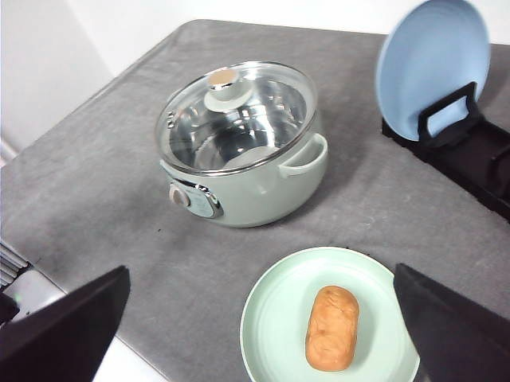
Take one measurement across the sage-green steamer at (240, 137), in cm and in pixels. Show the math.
Actual size: about 22.2 cm
Edges: (224, 67), (260, 224)
Apparent size = sqrt((260 - 224)^2 + (224 - 67)^2) = 161 px
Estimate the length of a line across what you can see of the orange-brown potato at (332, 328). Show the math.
Actual size: about 5.0 cm
Edges: (308, 324), (356, 332)
Apparent size = sqrt((356 - 308)^2 + (332 - 324)^2) = 49 px
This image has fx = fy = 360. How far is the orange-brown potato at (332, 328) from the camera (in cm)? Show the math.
Depth = focal length * actual size / apparent size = 360 * 5.0 / 49 = 36.7 cm
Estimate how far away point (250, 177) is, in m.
0.45
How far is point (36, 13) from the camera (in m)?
1.31
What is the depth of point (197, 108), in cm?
56.1
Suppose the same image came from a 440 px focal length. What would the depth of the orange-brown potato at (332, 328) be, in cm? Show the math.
Depth = focal length * actual size / apparent size = 440 * 5.0 / 49 = 44.9 cm
